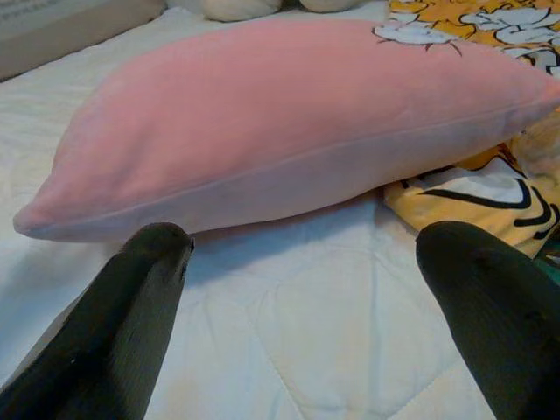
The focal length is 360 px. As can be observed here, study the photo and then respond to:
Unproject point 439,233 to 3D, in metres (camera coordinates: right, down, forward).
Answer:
(0.041, 0.007, 0.092)

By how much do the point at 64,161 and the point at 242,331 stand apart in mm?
172

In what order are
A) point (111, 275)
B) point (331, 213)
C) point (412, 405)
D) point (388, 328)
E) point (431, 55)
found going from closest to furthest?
point (111, 275) → point (412, 405) → point (388, 328) → point (431, 55) → point (331, 213)

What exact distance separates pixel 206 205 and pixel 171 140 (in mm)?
50

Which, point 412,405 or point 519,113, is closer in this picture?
point 412,405

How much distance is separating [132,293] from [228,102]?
0.20m

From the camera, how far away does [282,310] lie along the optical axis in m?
0.27

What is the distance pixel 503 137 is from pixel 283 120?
0.608ft

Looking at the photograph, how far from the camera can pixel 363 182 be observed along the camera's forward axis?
294mm

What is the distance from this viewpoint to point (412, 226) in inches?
11.99

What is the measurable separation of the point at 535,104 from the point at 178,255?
0.983ft

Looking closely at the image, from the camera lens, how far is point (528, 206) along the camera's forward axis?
0.842 ft

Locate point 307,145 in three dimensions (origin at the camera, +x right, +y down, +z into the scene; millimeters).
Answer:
(19, -42, 252)

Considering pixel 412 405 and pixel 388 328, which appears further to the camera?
pixel 388 328

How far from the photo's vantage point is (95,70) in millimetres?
777

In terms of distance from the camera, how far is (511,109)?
0.27m

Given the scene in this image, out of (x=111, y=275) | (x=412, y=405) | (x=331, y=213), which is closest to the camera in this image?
(x=111, y=275)

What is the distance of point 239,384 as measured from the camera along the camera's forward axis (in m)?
0.23

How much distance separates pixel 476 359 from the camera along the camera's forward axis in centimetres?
7.9

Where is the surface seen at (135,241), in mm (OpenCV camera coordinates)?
(-35, 8, 85)

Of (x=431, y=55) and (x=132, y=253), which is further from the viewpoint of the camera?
(x=431, y=55)

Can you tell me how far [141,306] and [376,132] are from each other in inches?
9.00

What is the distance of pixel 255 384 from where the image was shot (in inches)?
9.10
